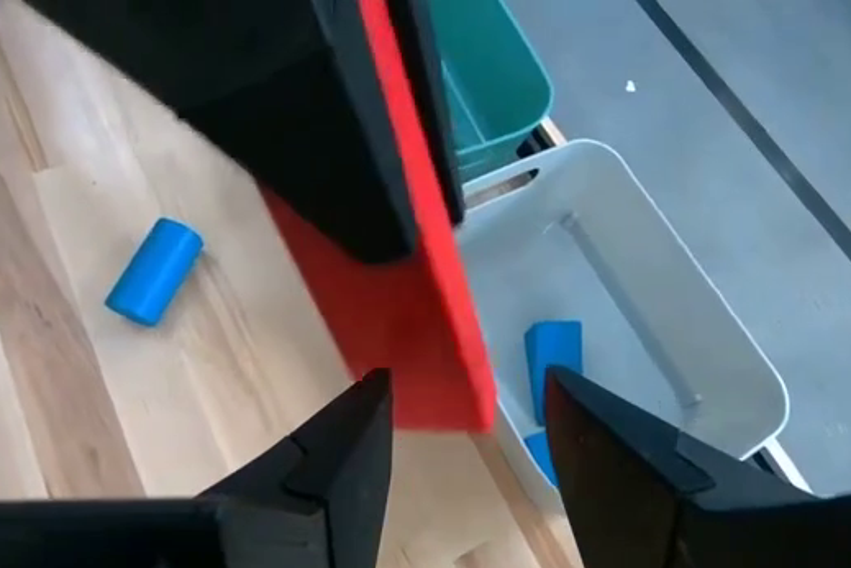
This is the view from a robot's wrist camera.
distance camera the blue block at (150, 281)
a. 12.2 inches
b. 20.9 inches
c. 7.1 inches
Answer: a
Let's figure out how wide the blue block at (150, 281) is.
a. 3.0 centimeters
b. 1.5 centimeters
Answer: a
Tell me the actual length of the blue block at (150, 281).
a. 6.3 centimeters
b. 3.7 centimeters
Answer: a
